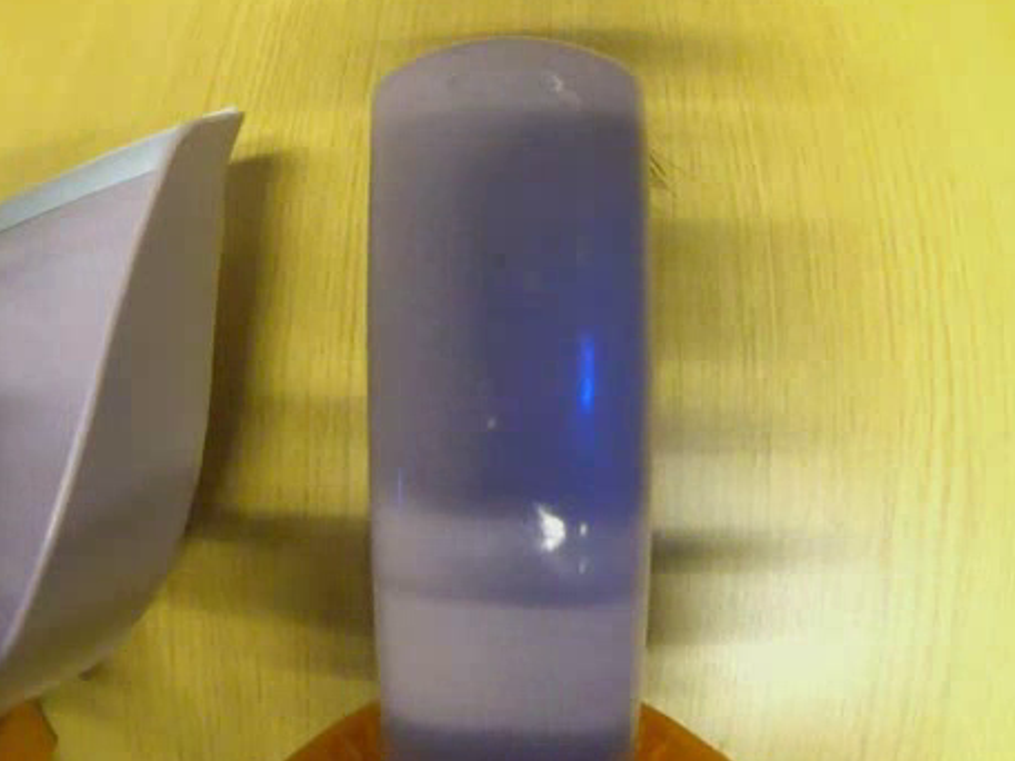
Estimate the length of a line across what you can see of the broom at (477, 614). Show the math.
Physical size: about 3.6 cm
Edges: (375, 614), (644, 614)
Size in the image = 644 - 375 = 269 px
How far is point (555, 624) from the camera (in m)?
0.086
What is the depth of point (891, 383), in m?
0.152
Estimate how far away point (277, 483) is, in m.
0.178
